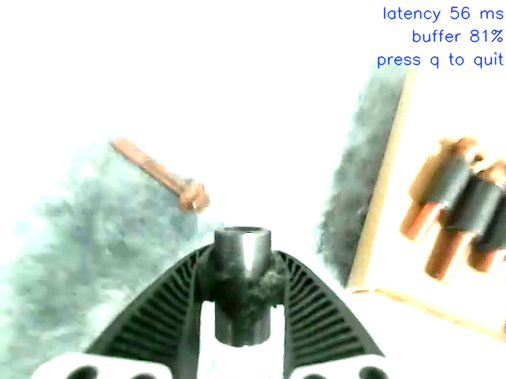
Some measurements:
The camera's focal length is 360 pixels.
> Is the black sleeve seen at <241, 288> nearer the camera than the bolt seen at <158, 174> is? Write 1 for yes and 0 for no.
1
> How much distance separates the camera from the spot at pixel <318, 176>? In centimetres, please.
around 22.0 cm
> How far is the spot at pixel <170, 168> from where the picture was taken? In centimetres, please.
around 22.2 cm
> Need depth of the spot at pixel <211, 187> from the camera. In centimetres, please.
around 21.7 cm
